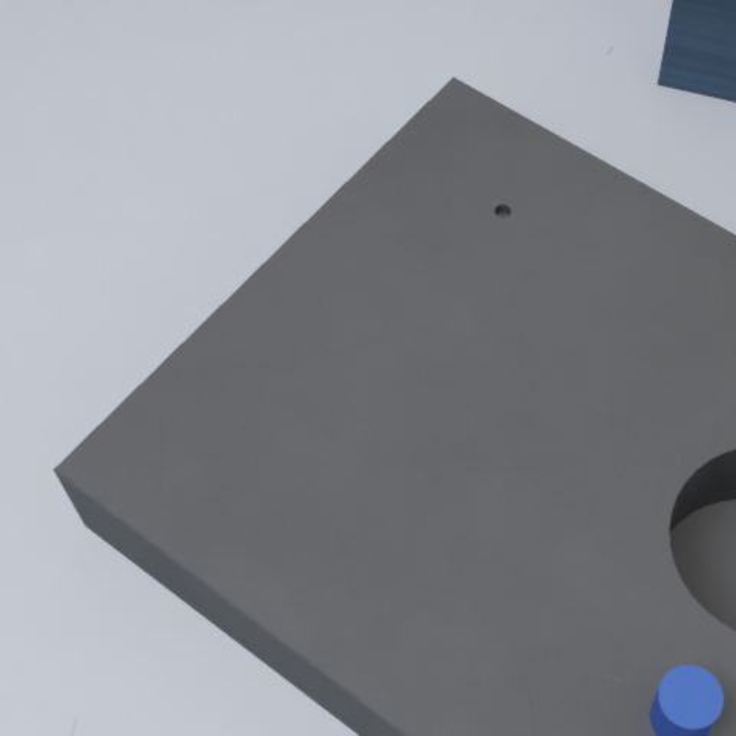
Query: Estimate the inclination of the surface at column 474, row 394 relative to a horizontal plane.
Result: Approx. 0°.
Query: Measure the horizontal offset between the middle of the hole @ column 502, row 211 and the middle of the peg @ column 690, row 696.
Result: Approx. 13.4 centimetres.
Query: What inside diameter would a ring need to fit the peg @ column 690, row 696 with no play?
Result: Approx. 1.3 centimetres.
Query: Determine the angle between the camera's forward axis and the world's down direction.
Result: Approx. 32°.
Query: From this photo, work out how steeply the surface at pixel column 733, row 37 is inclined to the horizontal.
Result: Approx. 90°.
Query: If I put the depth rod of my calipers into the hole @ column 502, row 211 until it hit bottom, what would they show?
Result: Approx. 0.3 centimetres.
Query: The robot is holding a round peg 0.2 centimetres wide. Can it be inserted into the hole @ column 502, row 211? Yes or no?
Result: Yes.
